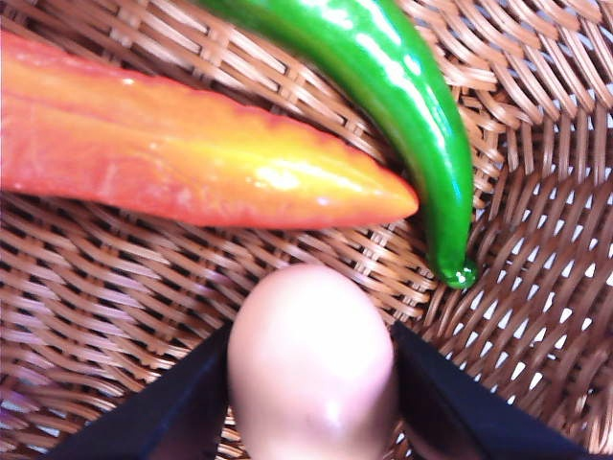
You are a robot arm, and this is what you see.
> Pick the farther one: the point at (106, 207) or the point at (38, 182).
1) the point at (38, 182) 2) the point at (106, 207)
2
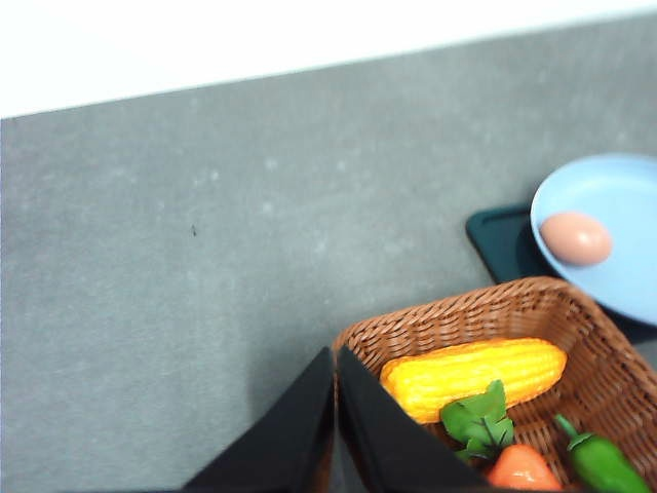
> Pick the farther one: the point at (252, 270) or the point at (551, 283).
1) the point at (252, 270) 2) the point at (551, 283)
1
